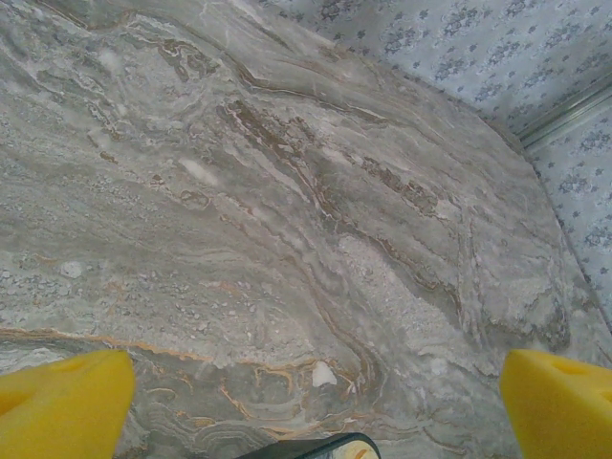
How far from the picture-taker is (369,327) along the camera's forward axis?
0.320 metres

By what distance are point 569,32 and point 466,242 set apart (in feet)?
1.310

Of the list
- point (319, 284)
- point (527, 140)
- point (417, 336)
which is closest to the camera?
point (319, 284)

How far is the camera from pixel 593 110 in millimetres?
710

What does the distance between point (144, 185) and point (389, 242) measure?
0.236 meters

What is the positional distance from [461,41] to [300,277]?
0.475 metres

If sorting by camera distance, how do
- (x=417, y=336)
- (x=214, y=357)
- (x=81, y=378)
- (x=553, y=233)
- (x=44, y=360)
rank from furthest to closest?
(x=553, y=233) > (x=417, y=336) > (x=214, y=357) > (x=44, y=360) > (x=81, y=378)

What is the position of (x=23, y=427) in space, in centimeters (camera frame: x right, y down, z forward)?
(-4.7, 3.2, 6.1)

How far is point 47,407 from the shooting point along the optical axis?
6.6 centimetres

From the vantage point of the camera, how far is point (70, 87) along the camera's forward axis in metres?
0.260

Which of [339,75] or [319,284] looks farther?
[339,75]

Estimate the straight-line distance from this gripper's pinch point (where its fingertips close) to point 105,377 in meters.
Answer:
0.048

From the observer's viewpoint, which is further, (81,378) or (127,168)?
(127,168)

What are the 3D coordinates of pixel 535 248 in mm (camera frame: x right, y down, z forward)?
(348, 28, 577)

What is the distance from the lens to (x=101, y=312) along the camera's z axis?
21.2 cm

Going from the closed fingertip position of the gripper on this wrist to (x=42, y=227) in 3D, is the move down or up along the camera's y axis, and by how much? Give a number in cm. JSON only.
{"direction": "up", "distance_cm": 3.7}

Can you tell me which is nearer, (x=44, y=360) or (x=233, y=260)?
(x=44, y=360)

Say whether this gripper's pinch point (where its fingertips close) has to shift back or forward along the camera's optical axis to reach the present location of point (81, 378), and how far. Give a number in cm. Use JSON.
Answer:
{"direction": "back", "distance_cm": 1.8}

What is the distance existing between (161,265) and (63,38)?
18.7 cm

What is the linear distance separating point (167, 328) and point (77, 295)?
5.3 centimetres

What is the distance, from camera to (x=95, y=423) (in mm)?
79

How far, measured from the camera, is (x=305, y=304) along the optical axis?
11.55 inches

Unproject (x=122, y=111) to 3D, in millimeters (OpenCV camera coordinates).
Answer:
(-139, -88, 275)

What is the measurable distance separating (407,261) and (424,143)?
0.209 m

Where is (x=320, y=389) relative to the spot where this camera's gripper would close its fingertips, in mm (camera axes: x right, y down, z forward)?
(6, 80, 176)

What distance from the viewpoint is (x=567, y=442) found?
0.070 meters

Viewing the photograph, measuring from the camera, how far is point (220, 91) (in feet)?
1.119
